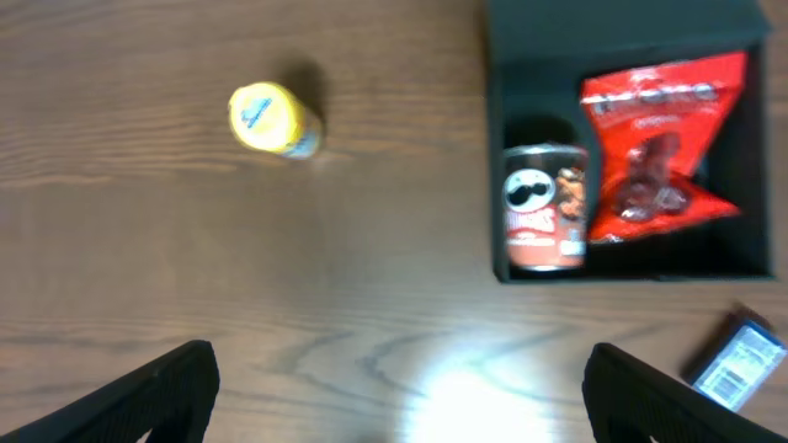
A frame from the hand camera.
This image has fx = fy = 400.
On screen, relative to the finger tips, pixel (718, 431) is lower.
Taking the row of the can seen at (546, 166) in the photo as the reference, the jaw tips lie below it.
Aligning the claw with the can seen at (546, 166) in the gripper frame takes 123 mm right and 32 mm down.
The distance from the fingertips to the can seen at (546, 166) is 275 mm.
